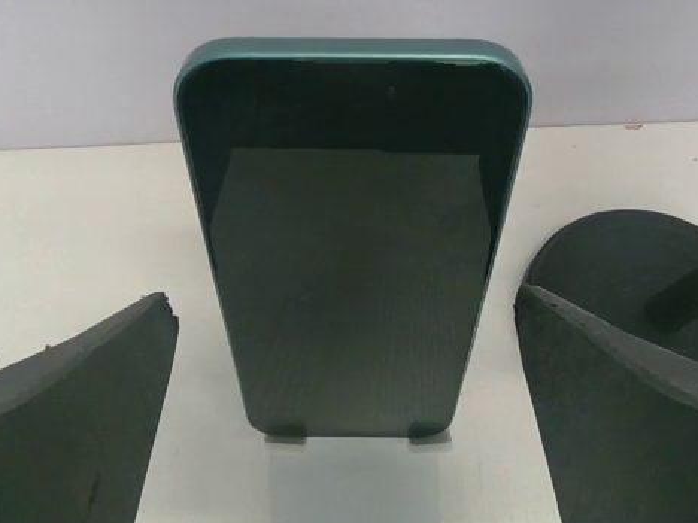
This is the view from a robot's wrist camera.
### Tell me how far it is between the small silver stand located at 352,510 and the tabletop located at 21,243.
That's roughly 0.200 m.

### depth check: the tabletop located at 21,243 vs the small silver stand located at 352,510, which is farther
The tabletop is the more distant one.

### For this image, determine the depth of the point at 670,82.
Around 0.281 m.

### Measure how far the point at 24,413 and the point at 79,97 are from each other.
It comes to 0.239 m.

